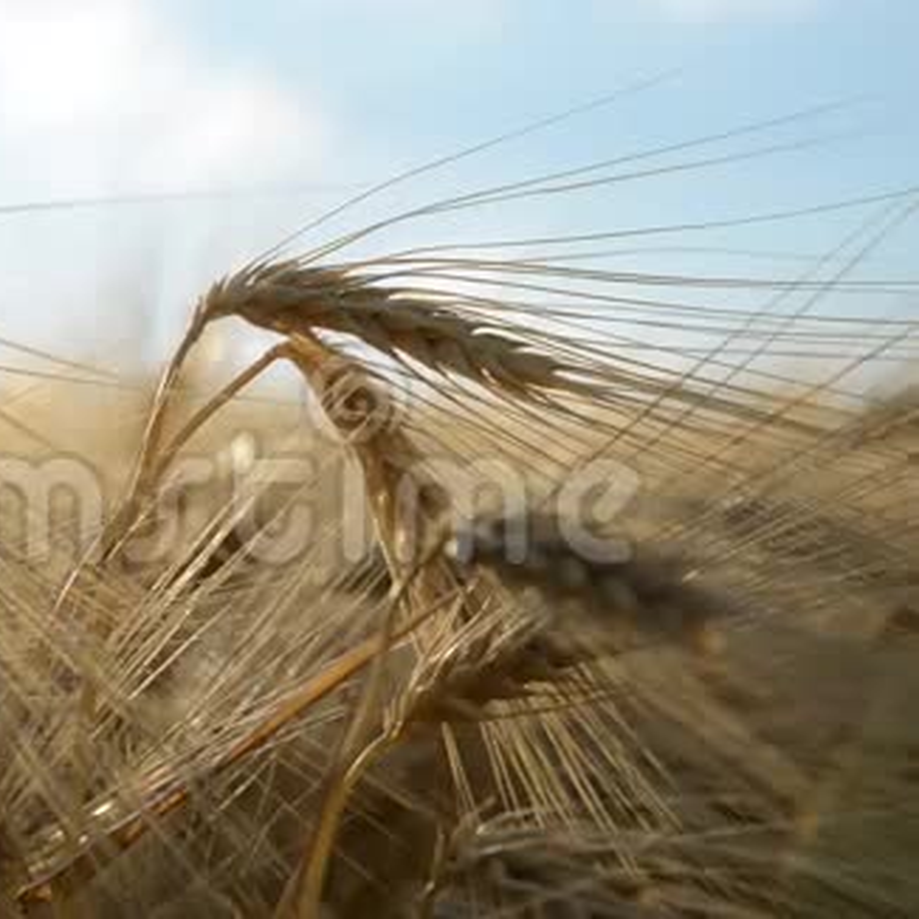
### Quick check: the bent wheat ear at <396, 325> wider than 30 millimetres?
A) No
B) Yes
A

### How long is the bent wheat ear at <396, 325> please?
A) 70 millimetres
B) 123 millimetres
A

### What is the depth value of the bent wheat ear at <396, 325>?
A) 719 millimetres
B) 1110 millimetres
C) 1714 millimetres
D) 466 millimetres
D

